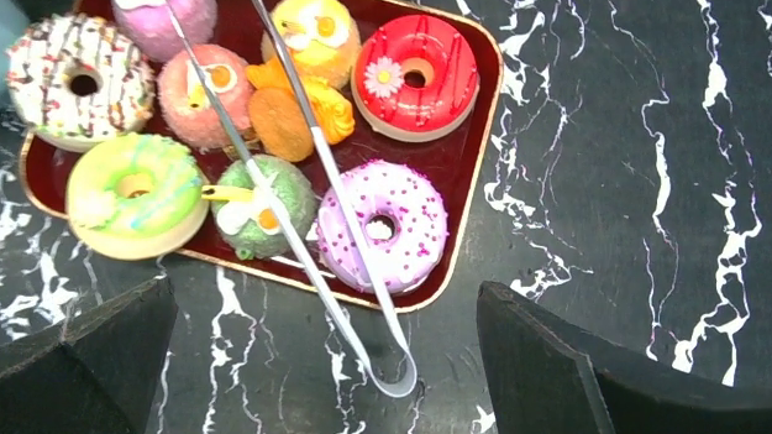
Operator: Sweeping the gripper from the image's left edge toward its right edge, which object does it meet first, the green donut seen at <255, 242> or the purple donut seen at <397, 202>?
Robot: the green donut
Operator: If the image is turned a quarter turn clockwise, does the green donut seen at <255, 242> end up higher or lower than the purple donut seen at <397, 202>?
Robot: higher
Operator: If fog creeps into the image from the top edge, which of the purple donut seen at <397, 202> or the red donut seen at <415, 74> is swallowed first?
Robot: the red donut
